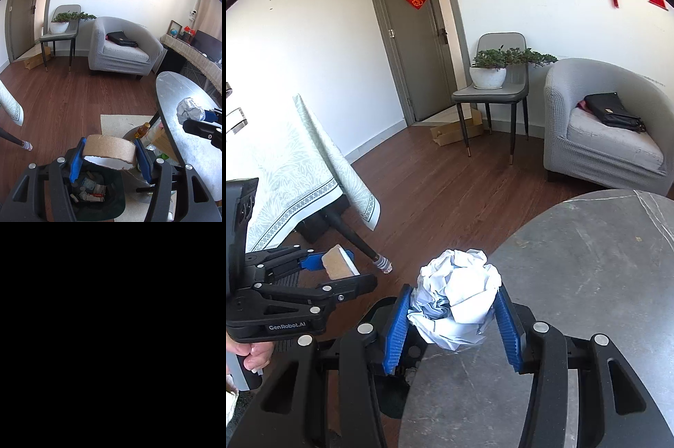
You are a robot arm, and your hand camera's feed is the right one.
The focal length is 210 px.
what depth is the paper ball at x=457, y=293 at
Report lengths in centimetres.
9.5 cm

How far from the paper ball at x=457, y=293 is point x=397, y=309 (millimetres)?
29 mm

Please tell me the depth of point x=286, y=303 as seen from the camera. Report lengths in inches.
4.0 in

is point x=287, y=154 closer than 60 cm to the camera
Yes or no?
Yes

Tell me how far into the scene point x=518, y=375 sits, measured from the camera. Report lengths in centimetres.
10.8 cm

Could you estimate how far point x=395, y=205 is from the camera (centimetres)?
113.9 cm

